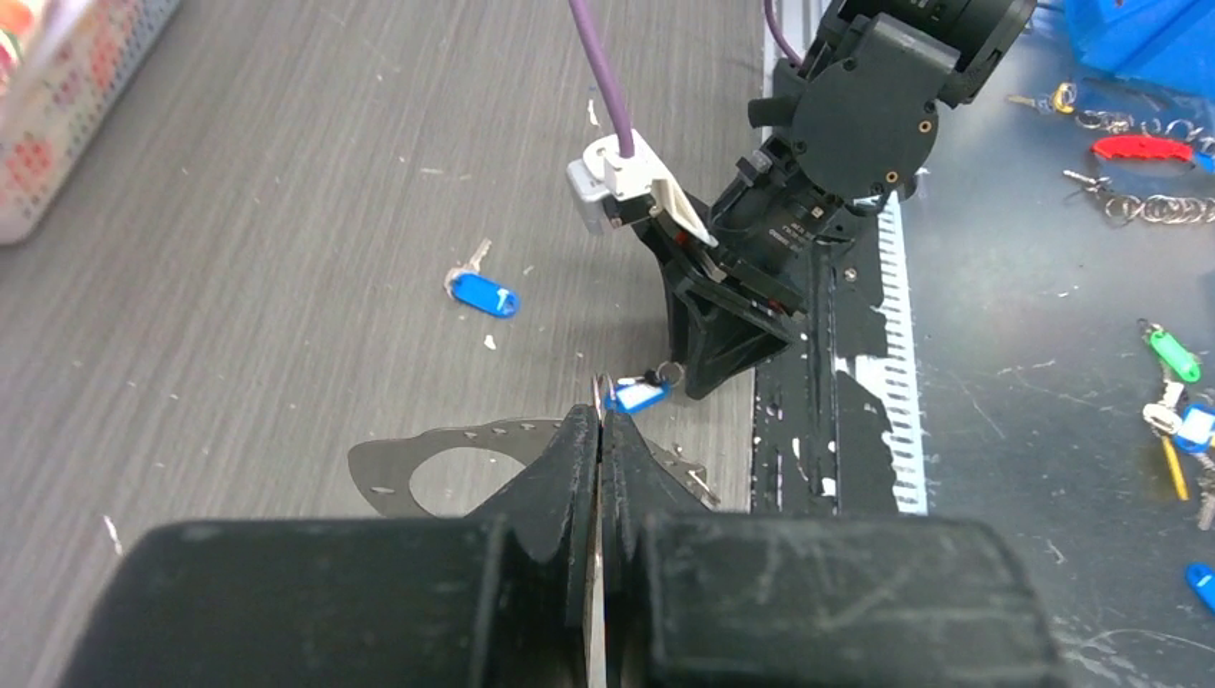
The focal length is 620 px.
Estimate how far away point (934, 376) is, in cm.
47.4
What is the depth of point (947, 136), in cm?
59.0
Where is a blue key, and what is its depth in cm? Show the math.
Location: (474, 290)
Endpoints: (454, 279), (515, 310)
Apparent size = sqrt((515 - 454)^2 + (310 - 279)^2) = 68 px
Real size ≈ 4.9 cm
Depth = focal length * real size / apparent size = 620 * 4.9 / 68 = 44.7 cm
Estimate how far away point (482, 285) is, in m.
0.443
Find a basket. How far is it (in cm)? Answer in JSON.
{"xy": [52, 122], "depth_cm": 38.9}
